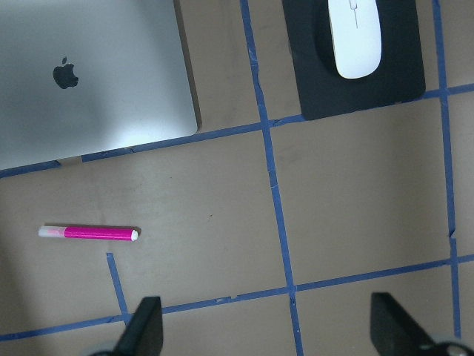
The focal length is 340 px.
**gripper to the mouse: go left or go right?**
right

**Along the approach axis only, how far from the fingertips to the mouse, in centimetres? Leave out the unit.**
27.5

**Estimate the vertical offset, in the gripper's frame, from the end-effector axis to the mouse. [centimetres]**
22.3 up

